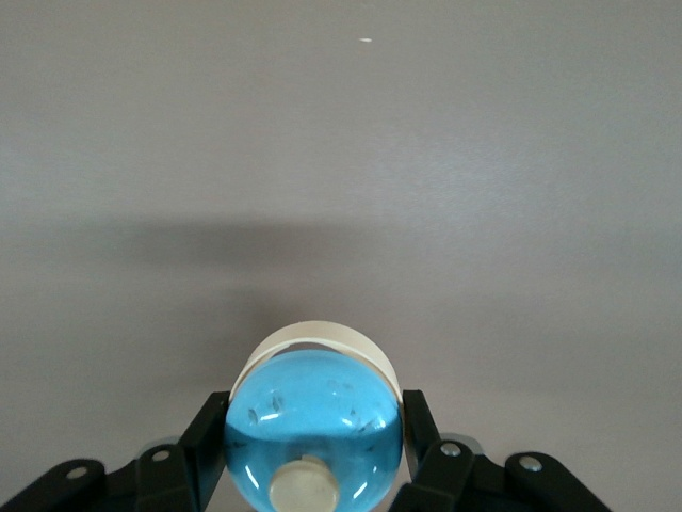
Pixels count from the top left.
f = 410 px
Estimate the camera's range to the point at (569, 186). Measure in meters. Roughly 0.265 meters.
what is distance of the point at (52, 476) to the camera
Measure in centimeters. Roughly 10.1 centimeters from the viewpoint.
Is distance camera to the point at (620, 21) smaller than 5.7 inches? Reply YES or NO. NO.
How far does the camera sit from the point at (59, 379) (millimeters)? 280 millimeters or so.
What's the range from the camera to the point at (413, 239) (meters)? Looks like 0.270 meters.
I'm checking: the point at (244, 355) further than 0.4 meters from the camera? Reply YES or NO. NO.
